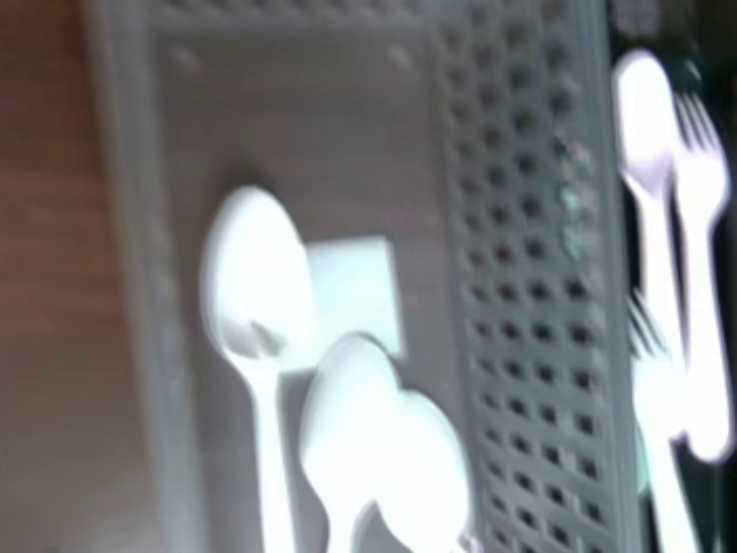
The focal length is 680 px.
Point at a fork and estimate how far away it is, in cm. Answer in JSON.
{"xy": [700, 158], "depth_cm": 28.8}
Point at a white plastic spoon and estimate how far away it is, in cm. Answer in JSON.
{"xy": [423, 489], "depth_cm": 26.4}
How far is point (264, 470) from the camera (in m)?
0.25
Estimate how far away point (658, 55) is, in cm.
27.9
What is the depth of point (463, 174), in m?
0.25
